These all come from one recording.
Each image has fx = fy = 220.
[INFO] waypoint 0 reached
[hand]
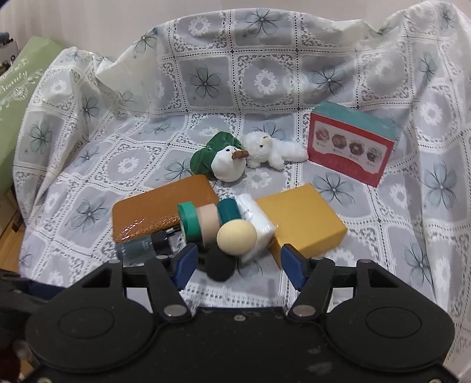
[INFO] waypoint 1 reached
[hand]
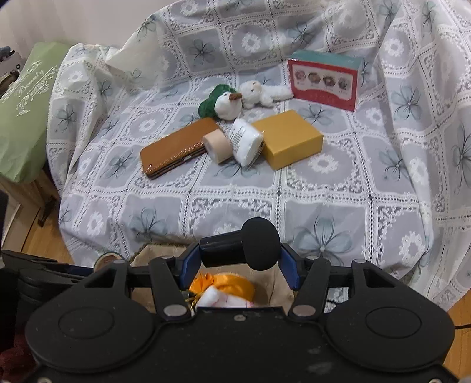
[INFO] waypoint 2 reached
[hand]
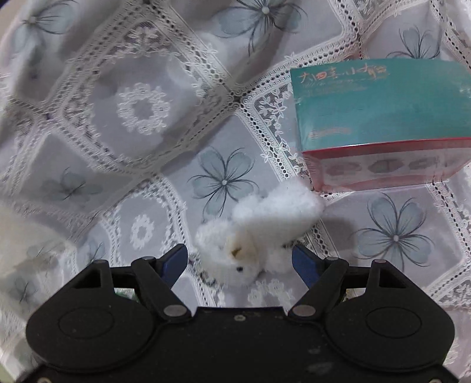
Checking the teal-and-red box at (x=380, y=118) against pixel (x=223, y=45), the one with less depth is the teal-and-red box at (x=380, y=118).
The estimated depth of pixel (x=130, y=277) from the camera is 0.079 metres.
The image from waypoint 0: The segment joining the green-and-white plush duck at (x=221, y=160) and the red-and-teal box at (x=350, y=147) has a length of 0.197 metres.
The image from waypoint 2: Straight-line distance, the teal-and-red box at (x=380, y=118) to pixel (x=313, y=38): 0.090 metres.
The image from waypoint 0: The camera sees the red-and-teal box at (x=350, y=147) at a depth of 0.304 metres.
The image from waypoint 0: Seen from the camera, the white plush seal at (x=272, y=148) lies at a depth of 0.345 metres.
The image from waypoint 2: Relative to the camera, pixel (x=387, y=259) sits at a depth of 0.147 metres.
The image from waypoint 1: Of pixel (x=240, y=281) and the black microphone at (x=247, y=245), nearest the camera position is the black microphone at (x=247, y=245).
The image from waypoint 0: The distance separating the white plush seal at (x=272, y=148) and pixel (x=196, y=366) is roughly 0.333 metres.
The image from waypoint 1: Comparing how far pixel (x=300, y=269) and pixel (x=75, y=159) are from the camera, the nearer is pixel (x=300, y=269).
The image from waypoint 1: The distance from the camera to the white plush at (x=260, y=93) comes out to 0.403 metres.
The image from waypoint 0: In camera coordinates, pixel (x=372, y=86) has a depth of 0.308 metres.
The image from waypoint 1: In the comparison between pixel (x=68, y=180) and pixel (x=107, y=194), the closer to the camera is pixel (x=107, y=194).
